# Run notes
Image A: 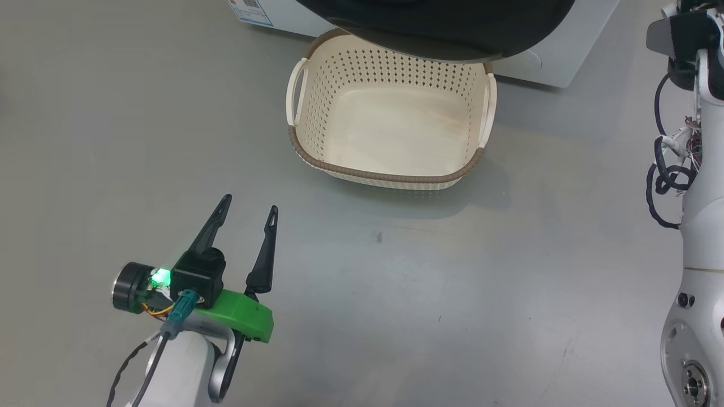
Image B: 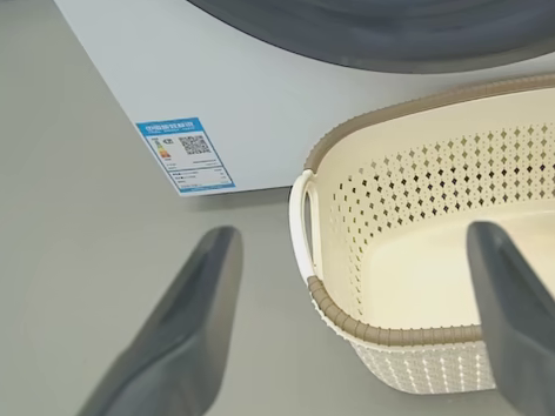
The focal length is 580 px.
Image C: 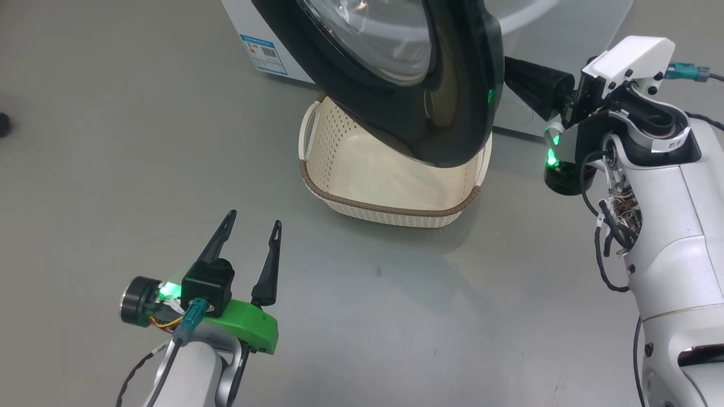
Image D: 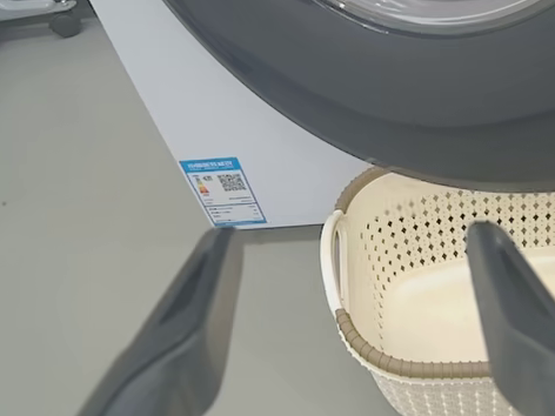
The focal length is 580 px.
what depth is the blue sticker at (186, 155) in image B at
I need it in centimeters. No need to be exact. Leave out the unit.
60

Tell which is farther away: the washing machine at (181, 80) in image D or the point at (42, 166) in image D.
point at (42, 166) in image D

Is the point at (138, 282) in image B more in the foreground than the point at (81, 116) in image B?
Yes.

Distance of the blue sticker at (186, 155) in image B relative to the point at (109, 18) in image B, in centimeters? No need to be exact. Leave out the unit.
16

